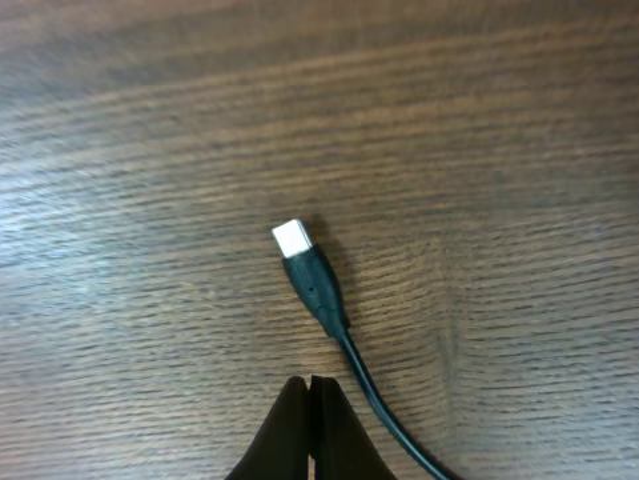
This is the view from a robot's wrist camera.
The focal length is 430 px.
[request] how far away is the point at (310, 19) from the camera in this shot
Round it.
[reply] 0.10 m
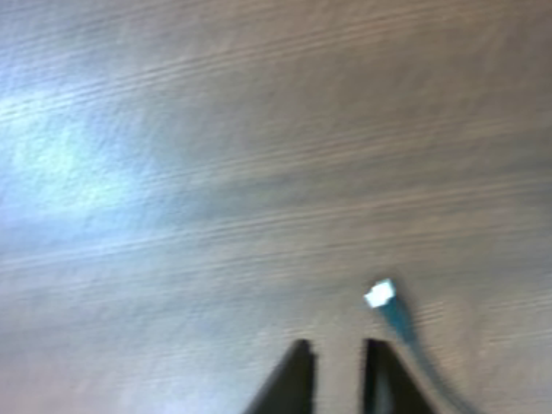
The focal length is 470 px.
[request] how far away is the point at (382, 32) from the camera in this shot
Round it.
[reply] 0.17 m
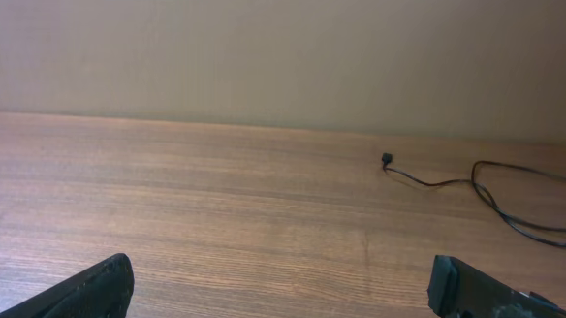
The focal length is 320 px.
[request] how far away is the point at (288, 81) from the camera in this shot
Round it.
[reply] 0.60 m
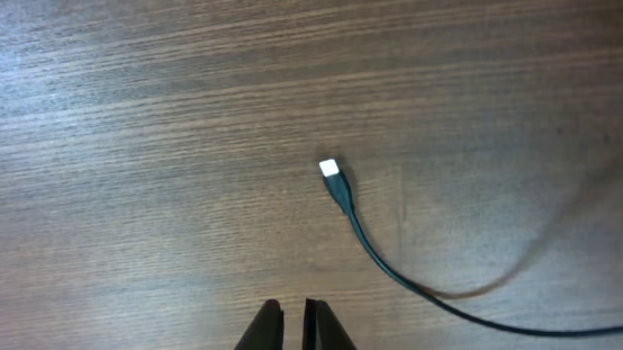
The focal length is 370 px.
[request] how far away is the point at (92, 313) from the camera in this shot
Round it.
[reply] 0.20 m
